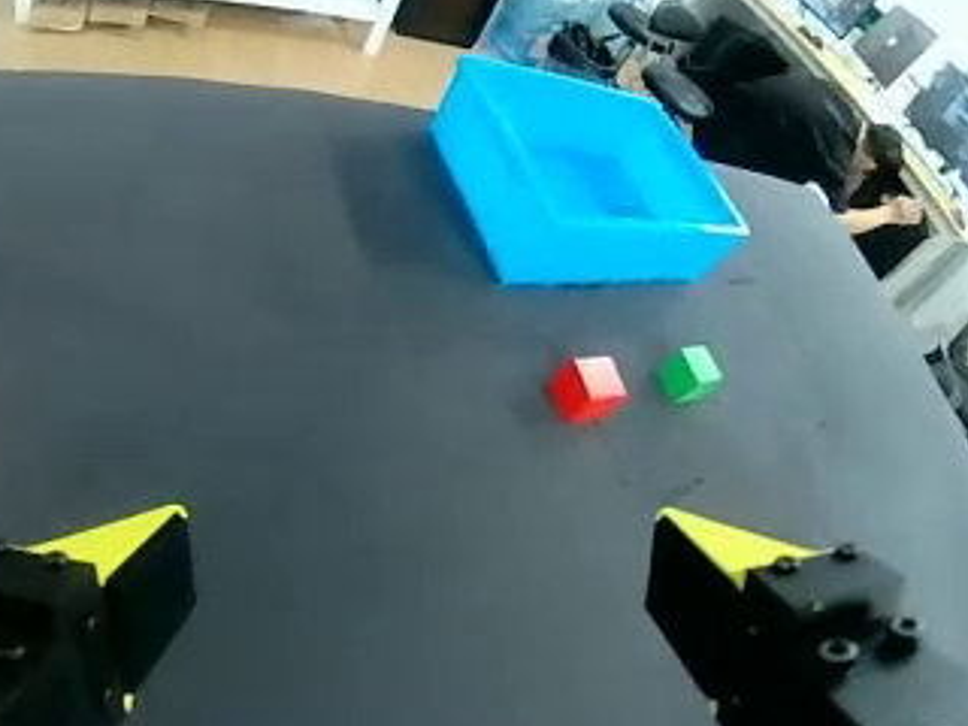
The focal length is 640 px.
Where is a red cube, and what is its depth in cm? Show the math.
Location: (588, 385)
Edges: (554, 405), (619, 373)
Span in pixels = √((619 − 554)² + (405 − 373)²) = 72 px
Real span ≈ 4.3 cm
Depth = focal length × real span ÷ span in pixels = 640 × 4.3 ÷ 72 = 38.2 cm
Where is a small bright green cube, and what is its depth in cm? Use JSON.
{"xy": [688, 376], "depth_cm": 40.5}
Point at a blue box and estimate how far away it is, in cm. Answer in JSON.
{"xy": [582, 183], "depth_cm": 53.4}
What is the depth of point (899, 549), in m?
0.425
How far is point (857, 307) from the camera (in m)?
0.670
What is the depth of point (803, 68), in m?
2.426
